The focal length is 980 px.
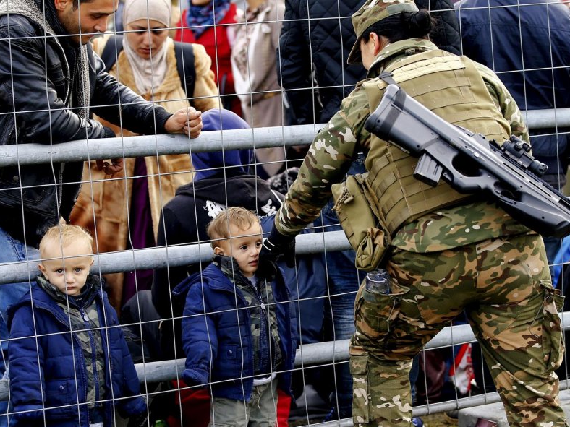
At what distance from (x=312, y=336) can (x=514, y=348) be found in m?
1.34

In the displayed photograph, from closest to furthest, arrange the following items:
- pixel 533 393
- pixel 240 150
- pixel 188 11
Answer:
1. pixel 533 393
2. pixel 240 150
3. pixel 188 11

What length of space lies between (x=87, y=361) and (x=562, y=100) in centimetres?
280

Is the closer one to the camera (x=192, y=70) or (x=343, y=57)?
(x=343, y=57)

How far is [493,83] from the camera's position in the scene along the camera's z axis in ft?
12.2

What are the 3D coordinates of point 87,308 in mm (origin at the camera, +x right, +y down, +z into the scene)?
(-789, 380, 3902)

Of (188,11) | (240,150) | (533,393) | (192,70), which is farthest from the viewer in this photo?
(188,11)

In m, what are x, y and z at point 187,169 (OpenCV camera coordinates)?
(-0.56, -0.25, 5.64)

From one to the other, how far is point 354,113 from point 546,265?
3.00ft

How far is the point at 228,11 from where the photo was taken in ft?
22.3

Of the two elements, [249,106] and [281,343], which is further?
[249,106]

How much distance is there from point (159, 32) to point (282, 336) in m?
2.18

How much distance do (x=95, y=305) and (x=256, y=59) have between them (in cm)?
276

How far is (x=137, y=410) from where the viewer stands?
12.9 feet

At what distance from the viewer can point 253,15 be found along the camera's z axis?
6665 mm

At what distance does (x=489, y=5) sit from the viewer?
4.90 m

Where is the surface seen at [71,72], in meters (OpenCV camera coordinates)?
(-0.88, -0.58, 4.01)

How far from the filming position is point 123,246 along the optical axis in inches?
214

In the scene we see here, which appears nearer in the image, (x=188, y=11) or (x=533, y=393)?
(x=533, y=393)

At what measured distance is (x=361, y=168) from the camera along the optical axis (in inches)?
185

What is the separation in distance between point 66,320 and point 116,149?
0.72 meters

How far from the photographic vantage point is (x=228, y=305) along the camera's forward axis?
412 centimetres

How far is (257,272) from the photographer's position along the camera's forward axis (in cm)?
421
